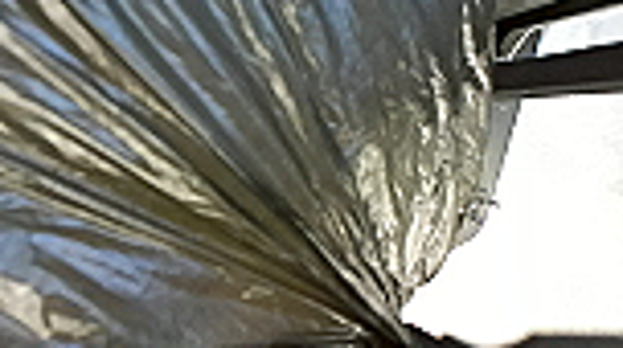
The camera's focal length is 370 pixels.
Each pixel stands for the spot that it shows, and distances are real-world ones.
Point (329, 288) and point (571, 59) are 6 inches apart.
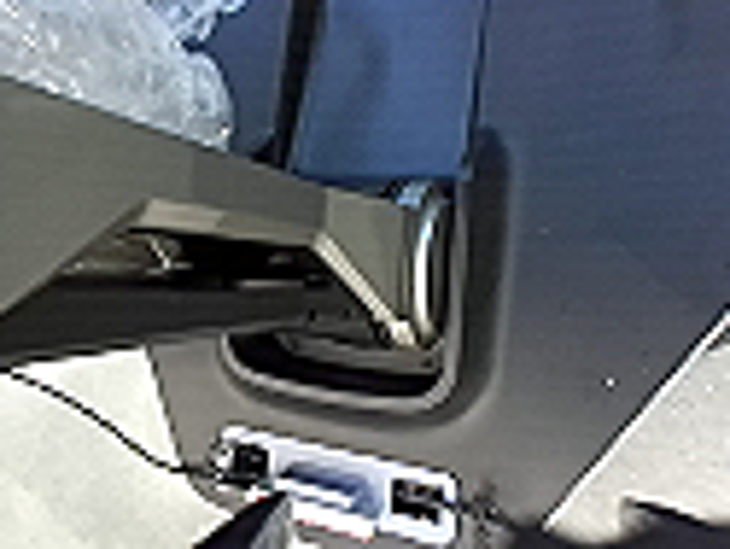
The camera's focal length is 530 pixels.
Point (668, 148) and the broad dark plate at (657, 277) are 4 inches apart.
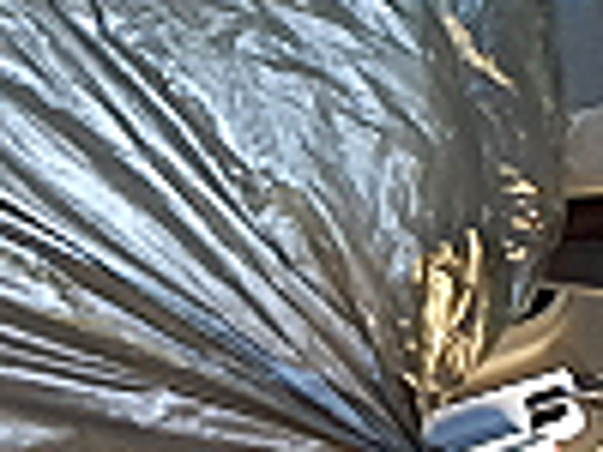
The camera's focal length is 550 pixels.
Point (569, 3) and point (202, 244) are 21 inches apart.
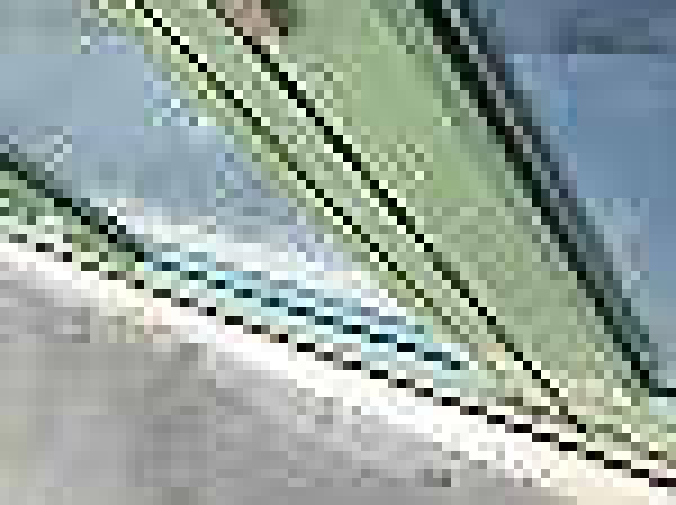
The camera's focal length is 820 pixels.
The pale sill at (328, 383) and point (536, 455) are 14 inches apart.
